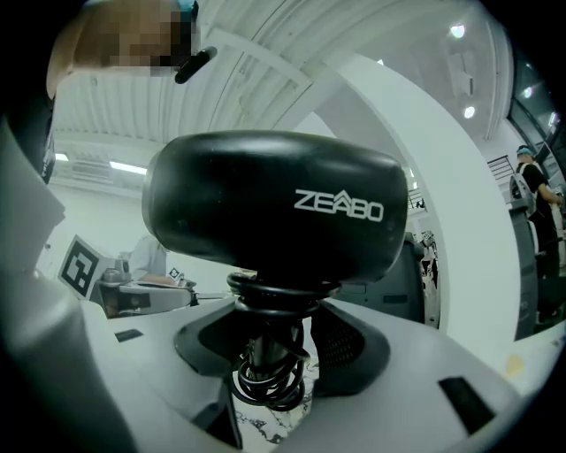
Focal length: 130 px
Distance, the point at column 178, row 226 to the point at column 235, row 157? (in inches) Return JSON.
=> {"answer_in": 2.1}
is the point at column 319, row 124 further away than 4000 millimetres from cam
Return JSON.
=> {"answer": false}
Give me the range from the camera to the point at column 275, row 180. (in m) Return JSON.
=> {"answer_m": 0.060}
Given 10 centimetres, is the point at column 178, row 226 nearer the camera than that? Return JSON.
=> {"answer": true}
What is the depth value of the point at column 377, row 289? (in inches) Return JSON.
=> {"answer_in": 22.0}
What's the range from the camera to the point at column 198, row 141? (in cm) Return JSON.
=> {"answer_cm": 6.6}
